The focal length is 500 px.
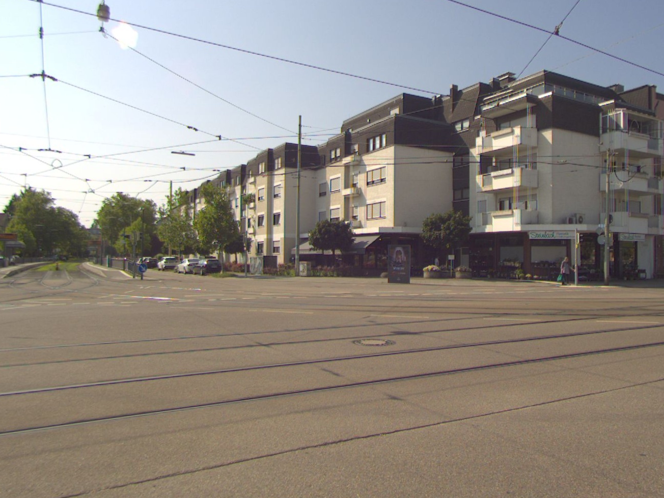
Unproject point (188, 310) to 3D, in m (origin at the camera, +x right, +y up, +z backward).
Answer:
(-3.58, -1.46, -12.61)

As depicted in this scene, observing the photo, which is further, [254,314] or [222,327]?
[254,314]

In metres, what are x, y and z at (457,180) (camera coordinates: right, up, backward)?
(10.51, 5.51, -41.65)

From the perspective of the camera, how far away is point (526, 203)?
34050mm

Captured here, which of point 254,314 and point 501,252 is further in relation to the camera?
point 501,252

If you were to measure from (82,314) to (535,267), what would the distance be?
31.0 m

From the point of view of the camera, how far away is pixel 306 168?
5149 centimetres

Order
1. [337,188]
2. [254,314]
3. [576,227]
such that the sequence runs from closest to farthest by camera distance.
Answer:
[254,314] → [576,227] → [337,188]

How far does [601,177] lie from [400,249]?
16.5m

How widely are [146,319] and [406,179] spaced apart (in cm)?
3170

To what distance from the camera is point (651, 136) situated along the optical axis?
37274mm

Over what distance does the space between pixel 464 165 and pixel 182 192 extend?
32315 millimetres

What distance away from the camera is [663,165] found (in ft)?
132

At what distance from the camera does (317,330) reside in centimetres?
987

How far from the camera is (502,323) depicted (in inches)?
435

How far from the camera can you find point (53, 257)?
54516 mm

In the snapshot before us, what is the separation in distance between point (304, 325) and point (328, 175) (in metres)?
38.5

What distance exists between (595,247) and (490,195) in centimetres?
830

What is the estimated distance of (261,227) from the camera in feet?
176

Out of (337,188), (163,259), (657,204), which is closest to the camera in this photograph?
(657,204)

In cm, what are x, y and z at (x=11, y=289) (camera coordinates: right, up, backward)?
(-1209, -148, -1935)

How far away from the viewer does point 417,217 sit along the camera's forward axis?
4075 cm

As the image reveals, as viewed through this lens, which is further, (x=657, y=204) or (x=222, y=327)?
(x=657, y=204)
